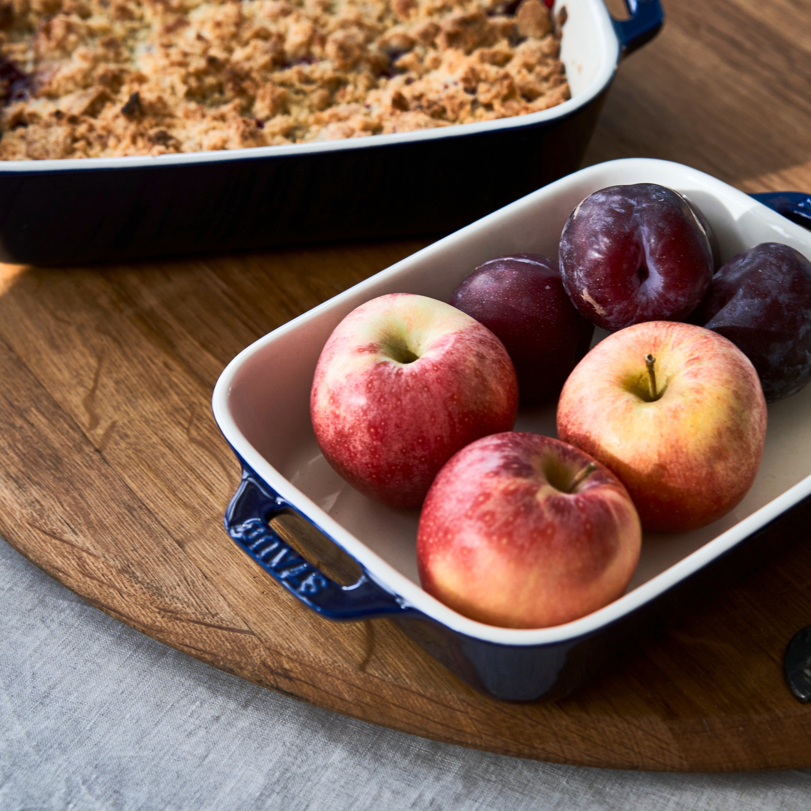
closer one (the red apple at (527, 532), the dark purple plum at (635, 256)): the red apple
camera range to point (11, 426): 520 mm
lens-to-point (9, 609) distance: 488 mm
point (234, 245) z-depth: 579 mm
